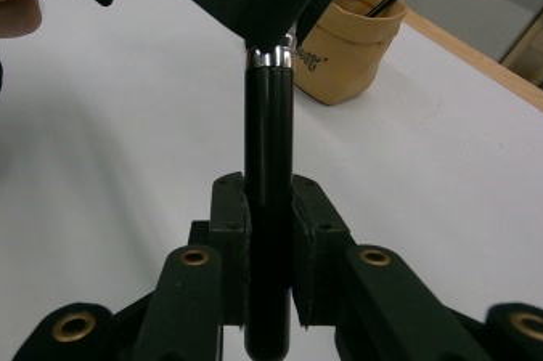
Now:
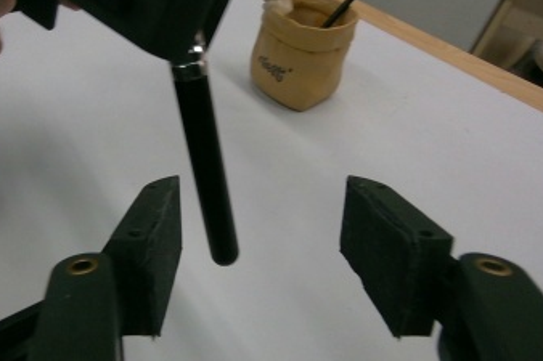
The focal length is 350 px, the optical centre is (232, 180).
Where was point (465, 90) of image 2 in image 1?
[501, 104]
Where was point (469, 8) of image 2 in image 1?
[499, 24]
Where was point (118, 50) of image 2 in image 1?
[142, 19]
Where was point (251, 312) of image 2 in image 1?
hidden
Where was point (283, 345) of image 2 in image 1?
[295, 353]
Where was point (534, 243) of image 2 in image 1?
out of view
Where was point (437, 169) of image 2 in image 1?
[469, 183]
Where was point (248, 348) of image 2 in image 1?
hidden
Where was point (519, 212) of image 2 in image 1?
out of view
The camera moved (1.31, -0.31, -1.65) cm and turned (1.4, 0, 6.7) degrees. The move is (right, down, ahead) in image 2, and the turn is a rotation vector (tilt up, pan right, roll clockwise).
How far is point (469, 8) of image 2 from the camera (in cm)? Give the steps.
In image 1: (499, 24)
Lens distortion: small
Corrected for the turn = (499, 24) rotated by (-1.4, 0, -6.7) degrees = (477, 5)
Parallax in x = 477 - 469 = 8 px, too small to triangulate
Depth ≈ 118.9 cm
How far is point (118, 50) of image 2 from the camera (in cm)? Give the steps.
In image 1: (142, 19)
Lens distortion: small
Corrected for the turn = (142, 19) rotated by (-1.4, 0, -6.7) degrees = (125, 41)
Parallax in y = 41 - 50 = -9 px, too small to triangulate
Depth ≈ 37.0 cm
